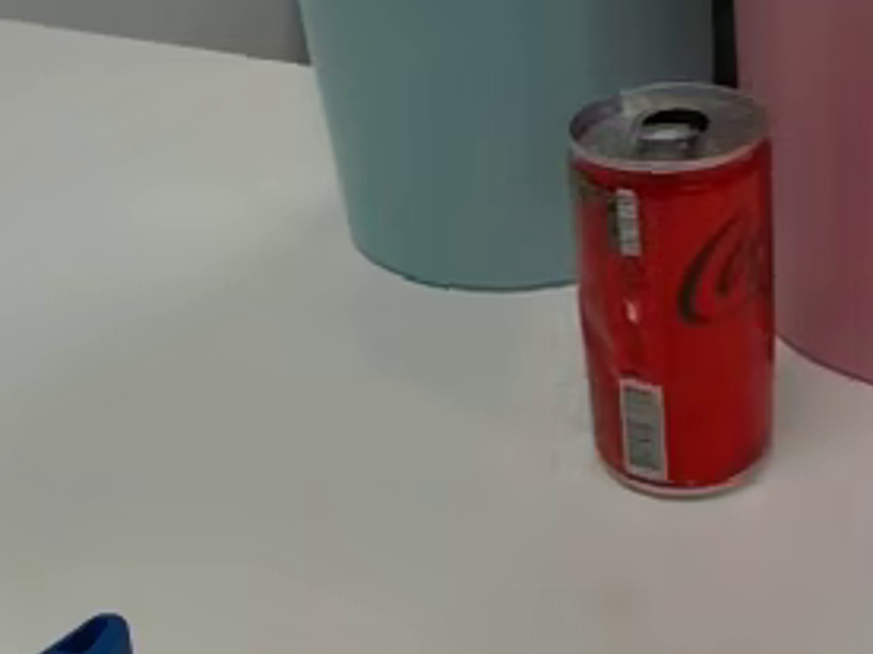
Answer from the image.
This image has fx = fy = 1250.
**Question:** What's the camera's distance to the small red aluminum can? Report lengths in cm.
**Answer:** Roughly 31.1 centimeters.

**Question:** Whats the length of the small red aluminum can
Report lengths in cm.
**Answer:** Maybe 11.2 centimeters.

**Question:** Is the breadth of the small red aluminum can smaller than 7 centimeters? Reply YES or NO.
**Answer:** YES

